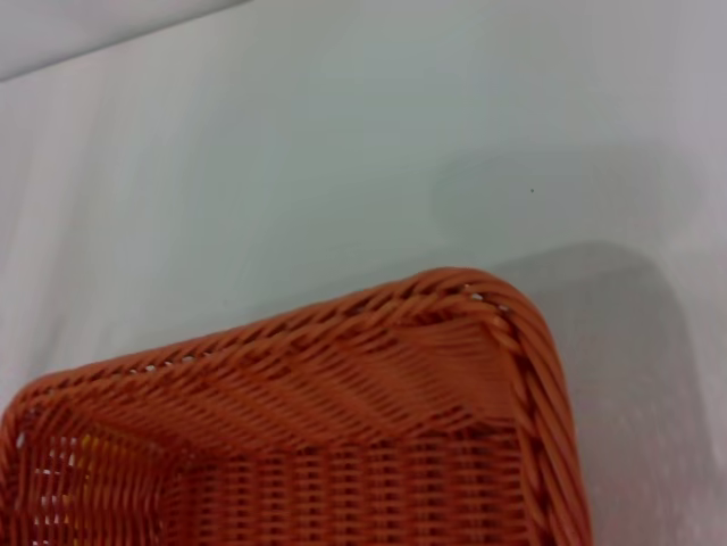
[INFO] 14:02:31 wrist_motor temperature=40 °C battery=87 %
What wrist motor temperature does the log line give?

40 °C

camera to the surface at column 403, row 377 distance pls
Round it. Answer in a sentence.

From the lens, the surface at column 403, row 377 is about 0.30 meters away.

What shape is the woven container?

Rectangular with rounded corners

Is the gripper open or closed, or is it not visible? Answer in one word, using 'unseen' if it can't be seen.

Unseen

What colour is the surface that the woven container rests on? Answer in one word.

White

